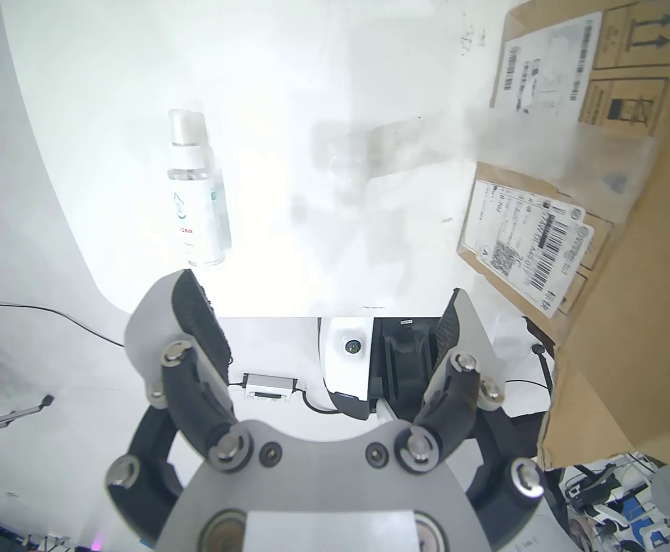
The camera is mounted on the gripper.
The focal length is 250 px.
Input: How far into the scene is the spray bottle at x=193, y=193, counting from the camera? No need to be exact.
Output: 224 millimetres
Input: Ranking the surface at x=324, y=275 and the surface at x=289, y=196 by distance from the camera, which comes out farther?
Output: the surface at x=324, y=275
Input: distance from the spray bottle at x=193, y=193 to the surface at x=554, y=154? No need to be exact.
Output: 291 millimetres
Input: Is the surface at x=489, y=403 further back in the scene than the surface at x=554, y=154? True or false?
Output: false
Input: How far is the surface at x=122, y=221 away from the surface at x=379, y=355? No need to be exact.
Output: 849 millimetres
Input: Give me the range from the camera to the surface at x=438, y=221. No need to be exact.
Output: 292 millimetres
Input: How far are the surface at x=489, y=403 and the surface at x=324, y=275 from each other? No need to be exact.
Output: 256 millimetres
